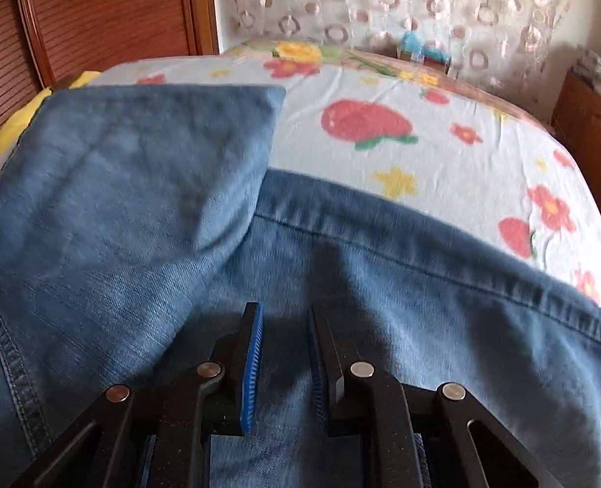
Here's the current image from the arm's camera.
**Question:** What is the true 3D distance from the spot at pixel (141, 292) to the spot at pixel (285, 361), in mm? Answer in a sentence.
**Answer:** distance from the spot at pixel (141, 292) to the spot at pixel (285, 361) is roughly 62 millimeters

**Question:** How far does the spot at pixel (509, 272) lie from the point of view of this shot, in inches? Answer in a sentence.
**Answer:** Along the camera's viewing axis, the spot at pixel (509, 272) is 5.1 inches out.

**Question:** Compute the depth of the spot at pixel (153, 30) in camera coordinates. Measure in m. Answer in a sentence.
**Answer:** The distance between the lens and the spot at pixel (153, 30) is 0.814 meters.

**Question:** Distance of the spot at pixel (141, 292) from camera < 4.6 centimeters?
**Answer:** No

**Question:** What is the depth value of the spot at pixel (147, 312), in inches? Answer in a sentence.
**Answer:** The z-distance from the camera to the spot at pixel (147, 312) is 4.1 inches.

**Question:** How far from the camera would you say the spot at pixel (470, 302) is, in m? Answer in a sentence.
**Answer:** The spot at pixel (470, 302) lies at roughly 0.128 meters from the camera.

